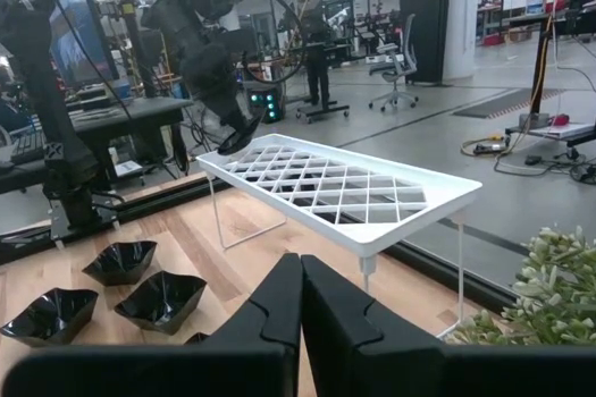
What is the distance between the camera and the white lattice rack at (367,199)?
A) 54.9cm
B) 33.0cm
B) 33.0cm
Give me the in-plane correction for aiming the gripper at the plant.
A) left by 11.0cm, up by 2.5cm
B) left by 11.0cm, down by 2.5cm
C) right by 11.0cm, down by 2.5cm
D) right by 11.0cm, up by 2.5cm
C) right by 11.0cm, down by 2.5cm
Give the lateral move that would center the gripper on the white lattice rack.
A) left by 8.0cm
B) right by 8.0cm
B) right by 8.0cm
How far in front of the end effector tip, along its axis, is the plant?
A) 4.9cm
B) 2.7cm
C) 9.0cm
B) 2.7cm
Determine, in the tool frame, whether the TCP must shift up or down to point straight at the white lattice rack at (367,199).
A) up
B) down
B) down
